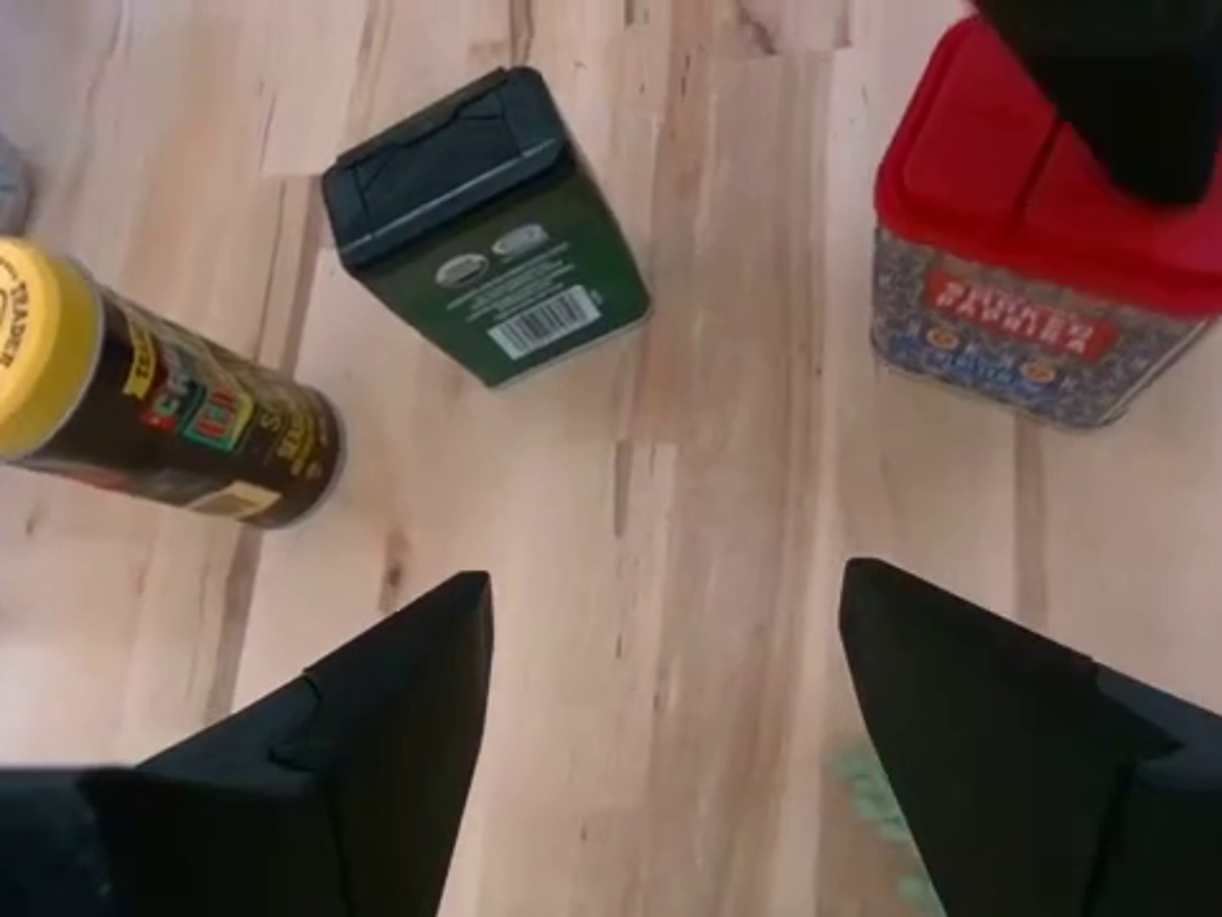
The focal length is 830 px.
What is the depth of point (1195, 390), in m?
0.200
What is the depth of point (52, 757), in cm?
27.2
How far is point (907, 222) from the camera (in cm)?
15.4
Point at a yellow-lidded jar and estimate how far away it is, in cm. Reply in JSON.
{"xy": [49, 380], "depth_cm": 17.1}
